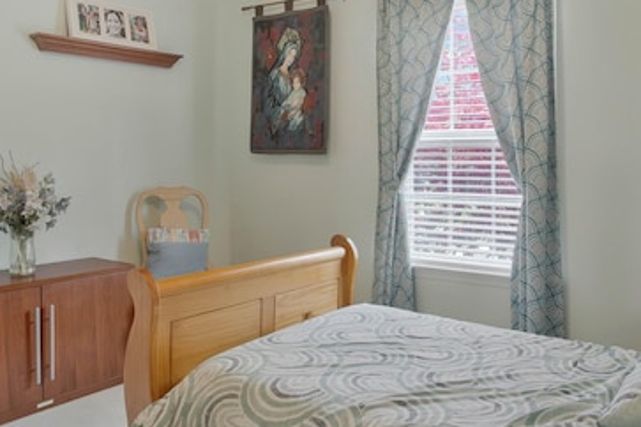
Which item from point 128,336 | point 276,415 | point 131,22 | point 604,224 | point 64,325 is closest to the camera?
point 276,415

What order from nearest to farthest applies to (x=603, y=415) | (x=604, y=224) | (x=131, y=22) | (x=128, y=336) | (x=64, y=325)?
(x=603, y=415) → (x=128, y=336) → (x=604, y=224) → (x=64, y=325) → (x=131, y=22)

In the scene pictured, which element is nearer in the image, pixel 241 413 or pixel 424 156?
pixel 241 413

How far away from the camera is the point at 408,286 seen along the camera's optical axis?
3533 mm

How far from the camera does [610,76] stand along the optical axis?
107 inches

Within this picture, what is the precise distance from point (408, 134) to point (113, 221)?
204cm

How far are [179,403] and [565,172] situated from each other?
85.4 inches

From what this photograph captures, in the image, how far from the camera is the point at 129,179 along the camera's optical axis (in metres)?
4.09

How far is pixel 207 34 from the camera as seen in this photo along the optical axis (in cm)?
448

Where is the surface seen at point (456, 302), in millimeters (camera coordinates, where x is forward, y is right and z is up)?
(3415, 831, -537)

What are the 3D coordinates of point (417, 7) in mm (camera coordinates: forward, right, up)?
(3351, 599, 1270)

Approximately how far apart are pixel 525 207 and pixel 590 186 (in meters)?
0.36

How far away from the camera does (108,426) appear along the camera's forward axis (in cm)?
308

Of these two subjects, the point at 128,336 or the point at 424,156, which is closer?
the point at 128,336

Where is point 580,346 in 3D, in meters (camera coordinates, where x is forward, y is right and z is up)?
(2.02, 0.96, -0.49)

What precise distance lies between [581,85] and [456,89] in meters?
0.77

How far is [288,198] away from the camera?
4219 millimetres

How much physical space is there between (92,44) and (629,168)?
129 inches

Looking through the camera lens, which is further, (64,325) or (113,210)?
(113,210)

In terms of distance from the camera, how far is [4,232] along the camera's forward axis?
136 inches

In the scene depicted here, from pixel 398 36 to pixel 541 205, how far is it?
139 centimetres

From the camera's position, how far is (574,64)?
2826mm

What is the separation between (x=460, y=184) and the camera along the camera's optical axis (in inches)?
133
